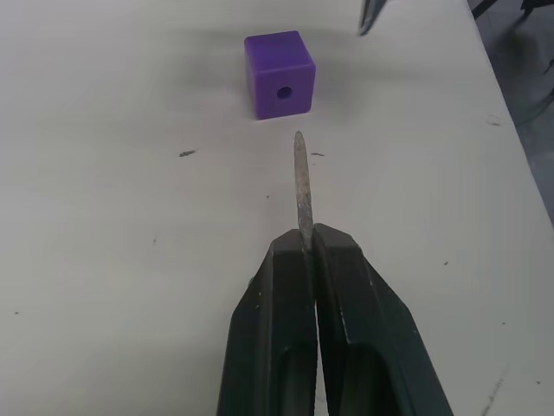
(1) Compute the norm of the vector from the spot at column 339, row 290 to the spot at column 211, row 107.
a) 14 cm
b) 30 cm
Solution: a
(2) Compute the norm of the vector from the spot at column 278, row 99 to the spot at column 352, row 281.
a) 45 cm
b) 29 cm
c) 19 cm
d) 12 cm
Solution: d
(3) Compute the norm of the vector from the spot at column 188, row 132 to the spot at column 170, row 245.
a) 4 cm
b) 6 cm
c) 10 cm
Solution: b
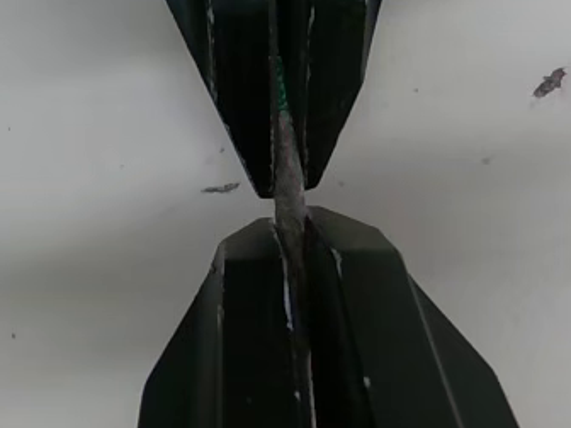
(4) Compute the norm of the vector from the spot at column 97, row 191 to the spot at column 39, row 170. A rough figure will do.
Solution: 1 cm
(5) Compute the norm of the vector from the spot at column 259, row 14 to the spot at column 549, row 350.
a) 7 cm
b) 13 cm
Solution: a
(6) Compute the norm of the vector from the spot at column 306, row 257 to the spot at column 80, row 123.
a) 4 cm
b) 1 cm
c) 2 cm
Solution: a
